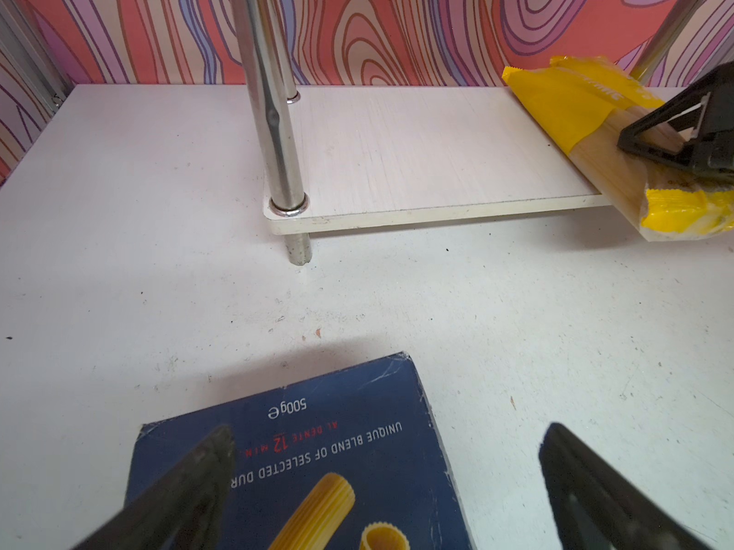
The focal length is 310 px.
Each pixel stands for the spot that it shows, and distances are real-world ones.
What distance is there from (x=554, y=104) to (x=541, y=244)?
144 mm

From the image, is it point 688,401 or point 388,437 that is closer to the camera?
point 388,437

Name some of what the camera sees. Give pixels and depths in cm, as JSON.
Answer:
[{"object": "dark blue rigatoni carton", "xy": [324, 457], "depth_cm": 15.1}]

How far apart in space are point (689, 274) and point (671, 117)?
0.177 m

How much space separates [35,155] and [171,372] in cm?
32.5

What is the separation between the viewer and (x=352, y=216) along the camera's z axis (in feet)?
0.824

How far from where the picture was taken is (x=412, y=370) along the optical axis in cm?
17.1

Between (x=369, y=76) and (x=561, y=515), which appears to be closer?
(x=561, y=515)

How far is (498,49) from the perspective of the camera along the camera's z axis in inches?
20.82

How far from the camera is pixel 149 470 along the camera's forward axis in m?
0.147

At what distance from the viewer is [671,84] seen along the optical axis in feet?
2.032

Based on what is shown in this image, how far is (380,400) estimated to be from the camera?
16.3 cm

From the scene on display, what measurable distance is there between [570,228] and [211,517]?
0.396 m

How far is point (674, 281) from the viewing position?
0.308 meters

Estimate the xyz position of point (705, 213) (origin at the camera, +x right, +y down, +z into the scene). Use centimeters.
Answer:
(26.0, -4.4, 21.8)

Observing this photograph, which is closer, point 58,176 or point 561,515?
point 561,515

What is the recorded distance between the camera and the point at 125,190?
347 millimetres

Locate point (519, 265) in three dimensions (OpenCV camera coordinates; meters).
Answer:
(0.160, -0.010, 0.310)
